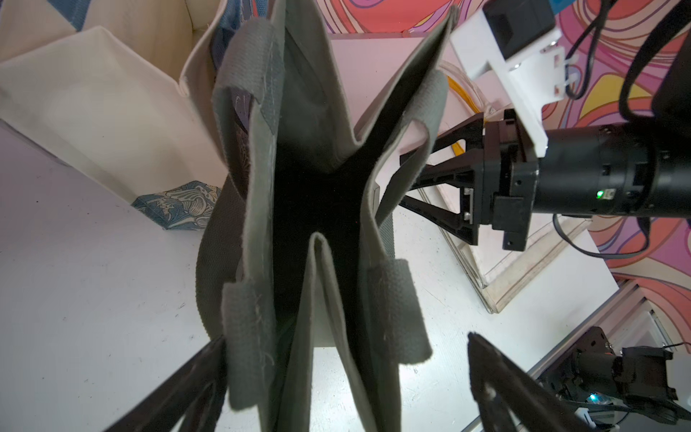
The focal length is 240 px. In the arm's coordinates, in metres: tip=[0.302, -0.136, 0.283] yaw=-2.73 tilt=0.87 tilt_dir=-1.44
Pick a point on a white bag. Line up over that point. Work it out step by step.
White bag: at (106, 66)
Spot straight below the gripper: (347, 348)
Error right in the image ≈ -0.130 m
Error up in the image ≈ 0.134 m
Image right, in the arm's axes = (cos(yaw), sin(yaw)) = (cos(-2.73), sin(-2.73)) = (-0.916, -0.400)
Image up, in the arm's axes = (-sin(yaw), cos(yaw)) = (0.400, -0.916)
Move = error right × image right + error up × image up = -0.130 × (-0.916, -0.400) + 0.134 × (0.400, -0.916) = (0.173, -0.071) m
Goal = tip + move = (0.302, -0.136) + (0.173, -0.071) = (0.475, -0.207) m
Distance to move = √(0.173² + (-0.071)²) = 0.187 m
Lined up already (within 0.02 m)? 0.187 ≥ 0.02, so no
